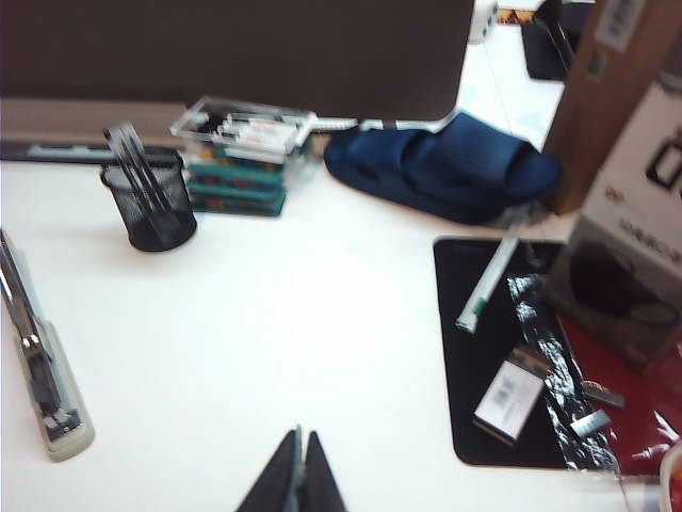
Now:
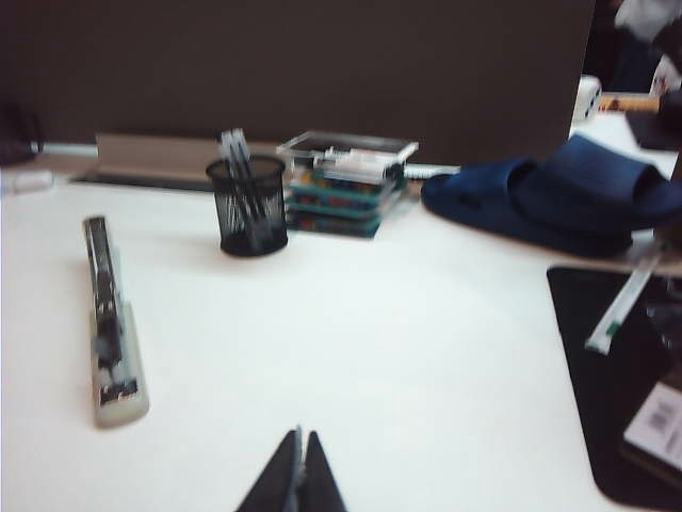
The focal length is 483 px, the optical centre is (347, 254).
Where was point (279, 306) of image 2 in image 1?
[198, 309]
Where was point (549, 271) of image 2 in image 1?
[434, 245]
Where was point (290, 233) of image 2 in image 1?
[197, 215]
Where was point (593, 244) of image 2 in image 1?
[472, 214]
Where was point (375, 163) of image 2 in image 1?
[276, 137]
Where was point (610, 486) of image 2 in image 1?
[463, 455]
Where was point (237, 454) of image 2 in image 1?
[179, 469]
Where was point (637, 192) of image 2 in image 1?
[509, 172]
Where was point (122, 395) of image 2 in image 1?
[68, 429]
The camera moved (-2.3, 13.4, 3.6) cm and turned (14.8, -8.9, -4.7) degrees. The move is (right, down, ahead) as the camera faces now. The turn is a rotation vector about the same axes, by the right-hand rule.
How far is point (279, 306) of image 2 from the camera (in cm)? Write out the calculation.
Same point in image 1: (198, 309)
Lens distortion: small
With the camera's turn undone = (198, 309) rotated by (-14.8, 8.9, 4.7) degrees = (262, 428)
Parallax in y = 428 - 306 = 122 px
Pixels from centre = 428 - 254 = 174 px
Depth = (focal length * move down - pixels from centre * move ahead) / parallax = (483 * 13.4 - 174 * 3.6) / 122 = (6472.2 - 626.4) / 122 = 5845.8 / 122 = 47.9 cm
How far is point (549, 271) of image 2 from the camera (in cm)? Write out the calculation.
Same point in image 1: (434, 245)
Lens distortion: small
With the camera's turn undone = (434, 245) rotated by (-14.8, 8.9, 4.7) degrees = (514, 386)
Parallax in y = 386 - 271 = 115 px
Pixels from centre = 386 - 254 = 132 px
Depth = (focal length * move down - pixels from centre * move ahead) / parallax = (483 * 13.4 - 132 * 3.6) / 115 = (6472.2 - 475.2) / 115 = 5997 / 115 = 52.1 cm
